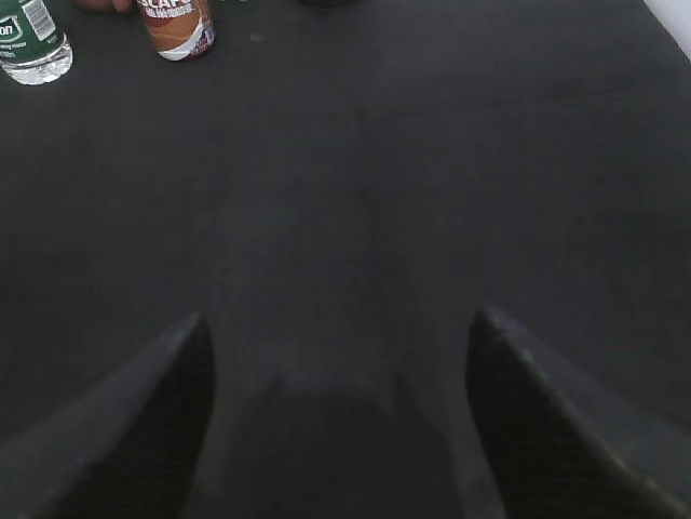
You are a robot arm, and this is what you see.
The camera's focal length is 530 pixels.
<question>What depth does the camera see the desk at (431,195) at?</question>
<answer>322 millimeters</answer>
<question>Measure the desk at (431,195) to the spot at (144,297), straight line.</question>
<answer>175 millimeters</answer>
<question>What's the camera depth reading for the coffee at (177,25)?</question>
<answer>378 millimeters</answer>
<question>Guess how far the spot at (144,297) is from the lens.</question>
<answer>288 millimeters</answer>
<question>Tell me if the spot at (7,133) is beyond 300 millimeters from the camera. Return a boolean.</question>
<answer>true</answer>
<question>Has the spot at (666,71) got more than 220 millimeters of space between it and the camera? Return a boolean.</question>
<answer>true</answer>
<question>What is the distance between the camera and the spot at (48,347)?</question>
<answer>272 millimeters</answer>
<question>Checking: how far is the spot at (180,184) from my camera right now?</question>
<answer>339 millimeters</answer>
